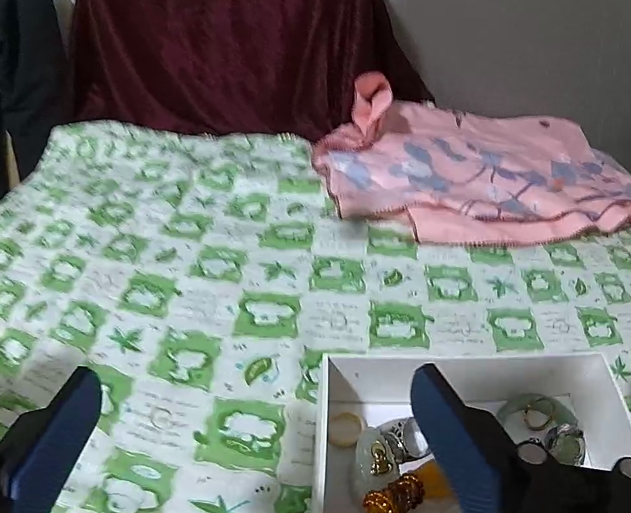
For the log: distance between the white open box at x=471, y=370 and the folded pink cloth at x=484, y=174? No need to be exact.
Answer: ~30 cm
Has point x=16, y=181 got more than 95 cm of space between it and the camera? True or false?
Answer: False
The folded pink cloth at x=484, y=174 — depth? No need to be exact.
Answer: ~44 cm
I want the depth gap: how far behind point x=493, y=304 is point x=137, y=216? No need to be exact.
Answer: ~7 cm
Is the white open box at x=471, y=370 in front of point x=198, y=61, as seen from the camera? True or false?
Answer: True
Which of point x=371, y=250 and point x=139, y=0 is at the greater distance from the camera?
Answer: Point x=139, y=0
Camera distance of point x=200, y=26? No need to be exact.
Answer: ~46 cm
